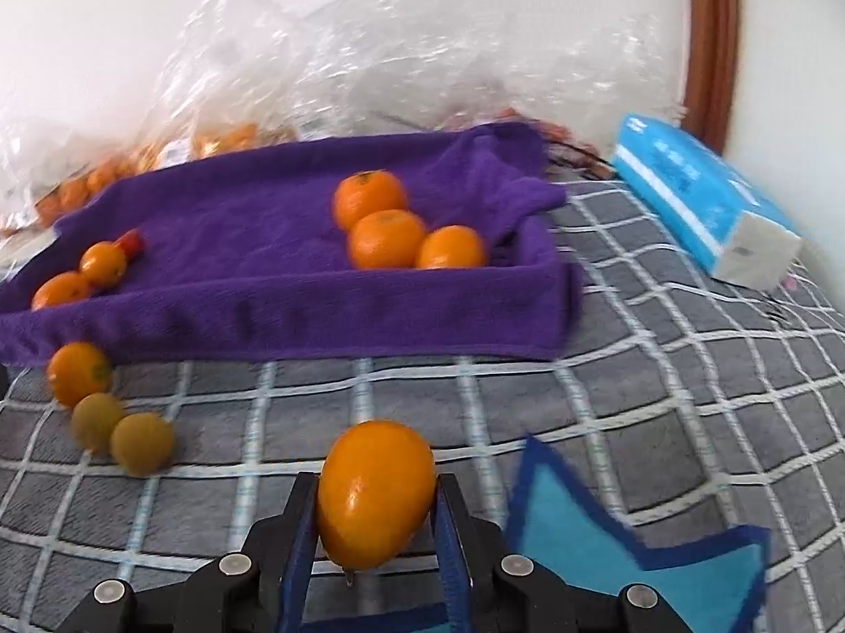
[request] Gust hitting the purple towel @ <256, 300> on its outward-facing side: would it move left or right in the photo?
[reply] right
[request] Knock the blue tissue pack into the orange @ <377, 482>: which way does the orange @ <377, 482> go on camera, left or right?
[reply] left
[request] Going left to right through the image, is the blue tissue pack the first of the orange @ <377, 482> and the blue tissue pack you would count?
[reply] no
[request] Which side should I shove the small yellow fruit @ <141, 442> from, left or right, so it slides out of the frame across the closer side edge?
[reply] right
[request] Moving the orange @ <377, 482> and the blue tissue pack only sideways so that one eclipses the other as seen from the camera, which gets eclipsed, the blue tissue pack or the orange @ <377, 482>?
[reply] the blue tissue pack
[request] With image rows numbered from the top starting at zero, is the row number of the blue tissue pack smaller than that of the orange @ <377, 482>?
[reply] yes
